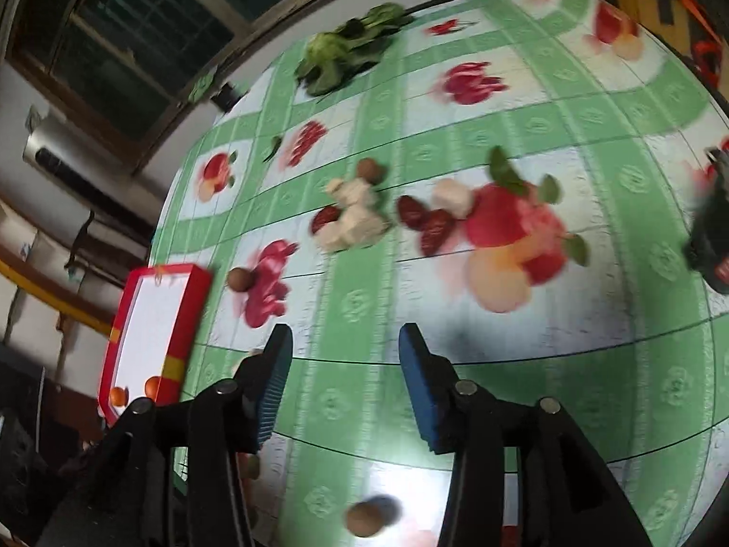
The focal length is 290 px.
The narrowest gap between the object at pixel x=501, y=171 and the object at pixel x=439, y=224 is 0.041 metres.
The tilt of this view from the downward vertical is 40°.
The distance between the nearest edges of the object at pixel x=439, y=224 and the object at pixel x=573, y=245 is 0.071 metres.
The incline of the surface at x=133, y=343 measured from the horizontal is 5°.
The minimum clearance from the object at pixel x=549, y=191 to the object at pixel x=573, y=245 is 0.026 metres.
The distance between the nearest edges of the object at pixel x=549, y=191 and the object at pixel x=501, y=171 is 0.009 metres.
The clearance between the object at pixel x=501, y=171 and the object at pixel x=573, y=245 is 0.042 metres.
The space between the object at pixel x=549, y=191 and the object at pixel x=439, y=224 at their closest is 0.059 metres.
